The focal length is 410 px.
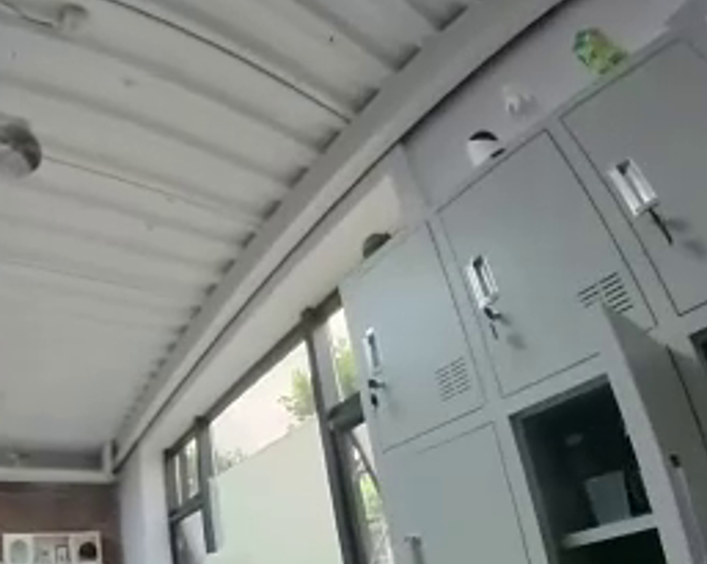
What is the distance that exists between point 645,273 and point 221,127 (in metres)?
1.76

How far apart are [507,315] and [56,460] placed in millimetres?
5058

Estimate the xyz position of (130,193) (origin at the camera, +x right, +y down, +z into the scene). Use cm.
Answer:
(-106.3, -47.2, 196.7)

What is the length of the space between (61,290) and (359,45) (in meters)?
2.09

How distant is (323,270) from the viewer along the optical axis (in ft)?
7.33

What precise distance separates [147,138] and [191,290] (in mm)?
1087

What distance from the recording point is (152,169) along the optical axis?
75.01 inches

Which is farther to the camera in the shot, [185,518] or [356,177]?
[185,518]

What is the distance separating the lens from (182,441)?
375.9 centimetres

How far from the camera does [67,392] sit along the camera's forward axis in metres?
3.16

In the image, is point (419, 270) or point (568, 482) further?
point (419, 270)

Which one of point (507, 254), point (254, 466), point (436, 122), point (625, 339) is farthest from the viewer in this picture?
point (254, 466)

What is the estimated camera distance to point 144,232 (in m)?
2.17

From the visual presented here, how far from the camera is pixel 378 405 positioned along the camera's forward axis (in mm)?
844

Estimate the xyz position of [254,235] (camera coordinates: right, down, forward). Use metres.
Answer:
(-0.550, -0.273, 2.382)

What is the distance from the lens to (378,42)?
1.68 m

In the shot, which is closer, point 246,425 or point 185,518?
point 246,425

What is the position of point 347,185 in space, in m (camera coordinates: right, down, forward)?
(-0.025, -0.436, 1.948)

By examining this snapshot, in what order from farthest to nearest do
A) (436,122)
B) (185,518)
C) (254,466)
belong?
(185,518)
(254,466)
(436,122)

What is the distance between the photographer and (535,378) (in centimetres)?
60.7

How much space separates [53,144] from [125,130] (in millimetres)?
322

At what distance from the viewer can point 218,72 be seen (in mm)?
1648

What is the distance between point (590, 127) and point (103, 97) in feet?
5.63
